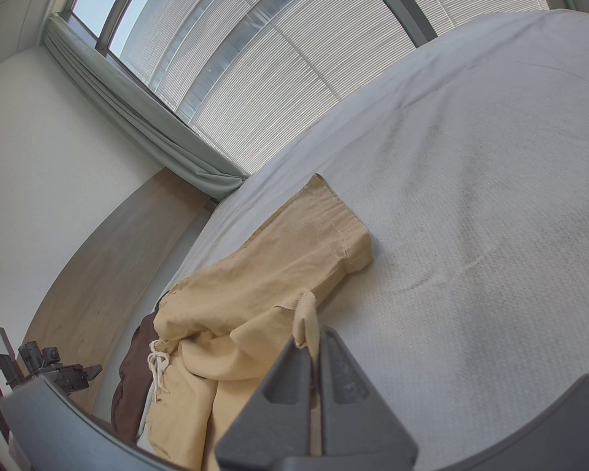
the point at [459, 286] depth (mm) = 85
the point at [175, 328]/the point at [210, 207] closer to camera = point at [175, 328]
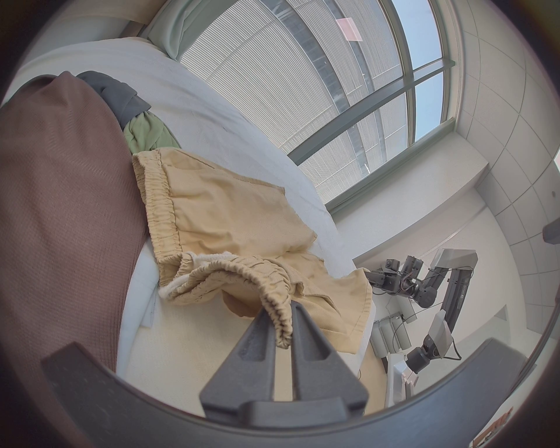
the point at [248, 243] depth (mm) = 211
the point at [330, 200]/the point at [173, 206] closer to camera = point at [173, 206]
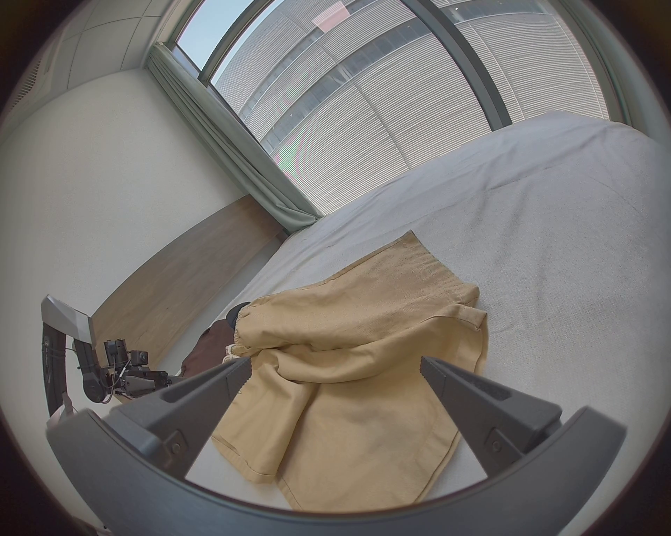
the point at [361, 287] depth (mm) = 300
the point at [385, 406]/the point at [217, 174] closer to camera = point at [385, 406]
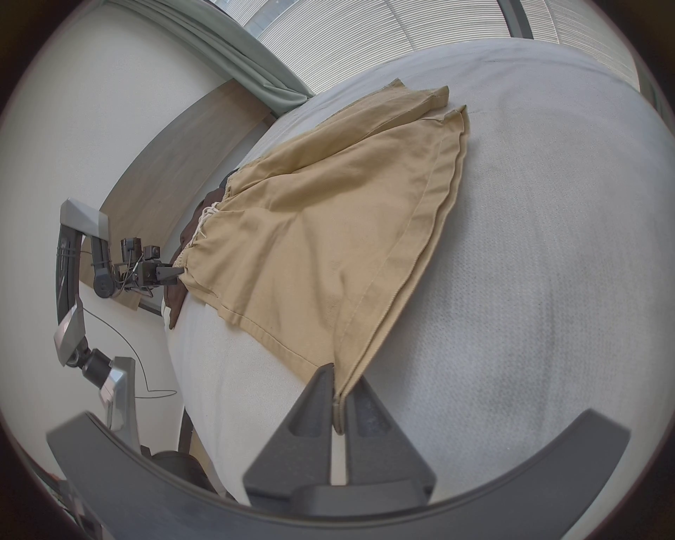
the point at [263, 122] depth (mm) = 992
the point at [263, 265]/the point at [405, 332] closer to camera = point at [405, 332]
